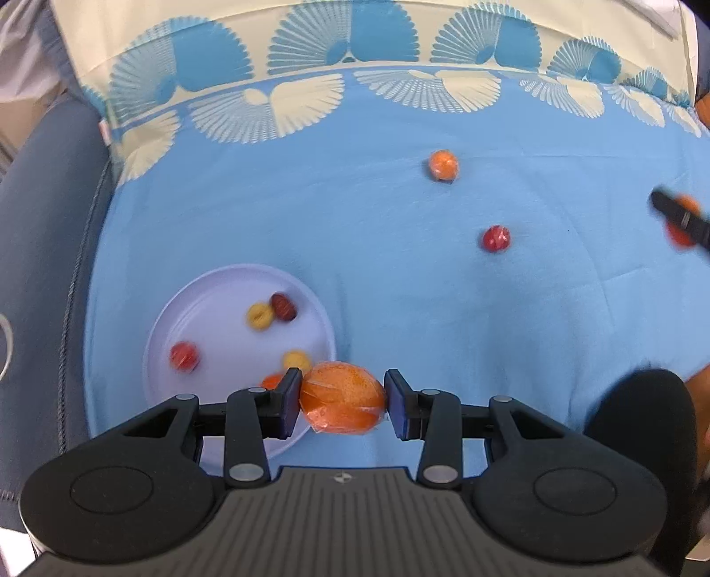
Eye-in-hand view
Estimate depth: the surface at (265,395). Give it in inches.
4.0 inches.

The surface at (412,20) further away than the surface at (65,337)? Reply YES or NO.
YES.

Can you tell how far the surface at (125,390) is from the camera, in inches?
11.6 inches.

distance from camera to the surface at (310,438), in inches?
10.8 inches.

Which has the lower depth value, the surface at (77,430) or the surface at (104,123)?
The surface at (77,430).

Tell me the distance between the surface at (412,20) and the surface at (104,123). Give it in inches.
22.5 inches.

